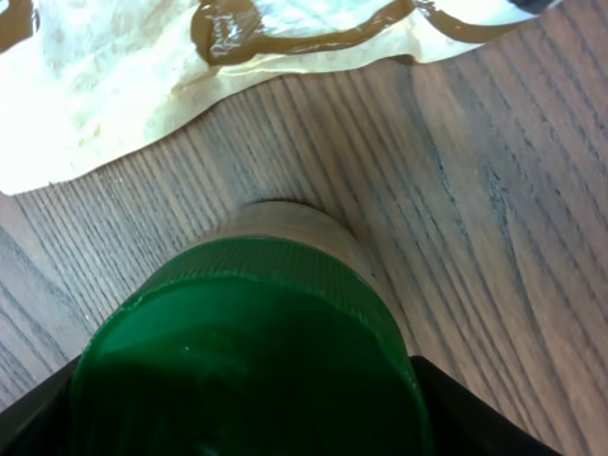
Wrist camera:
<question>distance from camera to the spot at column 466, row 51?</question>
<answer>Approximately 5.3 in.</answer>
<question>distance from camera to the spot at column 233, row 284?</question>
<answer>Approximately 2.6 in.</answer>
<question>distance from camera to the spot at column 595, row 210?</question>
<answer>Approximately 5.6 in.</answer>
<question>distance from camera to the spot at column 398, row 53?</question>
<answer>Approximately 4.9 in.</answer>
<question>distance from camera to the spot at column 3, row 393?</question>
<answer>Approximately 6.7 in.</answer>
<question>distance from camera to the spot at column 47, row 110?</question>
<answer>Approximately 5.0 in.</answer>
